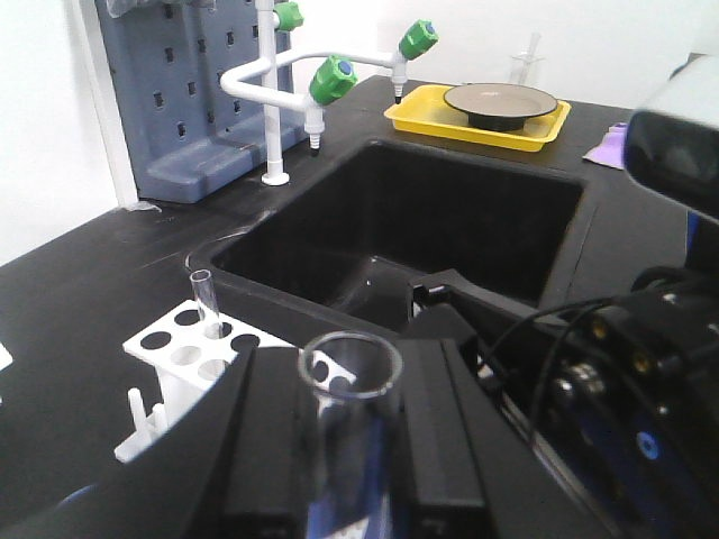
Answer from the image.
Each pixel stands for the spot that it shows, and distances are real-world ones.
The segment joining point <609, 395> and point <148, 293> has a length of 57 centimetres.
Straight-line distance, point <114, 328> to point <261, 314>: 16 centimetres.
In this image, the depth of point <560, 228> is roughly 95 centimetres.
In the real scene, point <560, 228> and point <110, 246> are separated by 71 centimetres, point to point.
